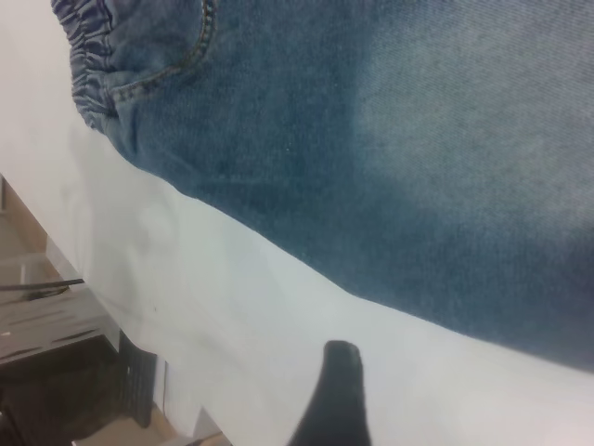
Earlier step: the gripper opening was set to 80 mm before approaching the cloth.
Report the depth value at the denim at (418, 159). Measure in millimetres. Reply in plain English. The range from the camera to the denim at (418, 159) is 255 mm.
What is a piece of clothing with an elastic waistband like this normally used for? being worn
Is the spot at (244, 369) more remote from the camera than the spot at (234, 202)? Yes
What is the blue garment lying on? a white surface
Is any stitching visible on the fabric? Yes, there is a curved line of stitching near the gathered edge.
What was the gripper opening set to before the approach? 80 mm
